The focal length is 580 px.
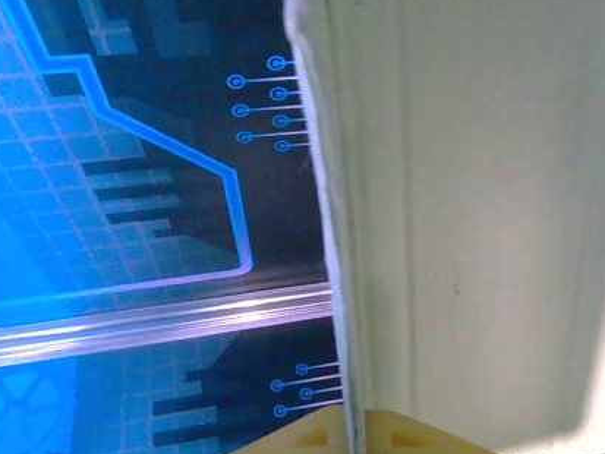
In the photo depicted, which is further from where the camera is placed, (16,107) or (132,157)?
(132,157)

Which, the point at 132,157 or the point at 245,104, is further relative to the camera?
the point at 132,157

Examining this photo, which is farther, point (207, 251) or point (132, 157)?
point (207, 251)

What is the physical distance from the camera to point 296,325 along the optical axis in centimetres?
87.0

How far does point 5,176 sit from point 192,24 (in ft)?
0.894

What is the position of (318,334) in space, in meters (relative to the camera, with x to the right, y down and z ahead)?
(0.025, 0.161, 0.861)

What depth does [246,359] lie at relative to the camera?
840mm

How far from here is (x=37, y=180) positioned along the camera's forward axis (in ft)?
2.057

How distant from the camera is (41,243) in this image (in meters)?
0.714

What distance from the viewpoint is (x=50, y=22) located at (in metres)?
0.483

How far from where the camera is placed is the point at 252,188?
67.6 centimetres

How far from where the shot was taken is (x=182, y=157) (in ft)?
2.049

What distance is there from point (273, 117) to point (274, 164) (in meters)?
0.070

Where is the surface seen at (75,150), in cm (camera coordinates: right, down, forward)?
(-22.7, -7.7, 59.9)

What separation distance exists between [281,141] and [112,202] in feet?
0.690

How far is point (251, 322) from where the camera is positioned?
2.805ft

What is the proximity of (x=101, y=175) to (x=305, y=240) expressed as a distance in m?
0.269

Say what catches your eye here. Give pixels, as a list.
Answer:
- box panel [545, 196]
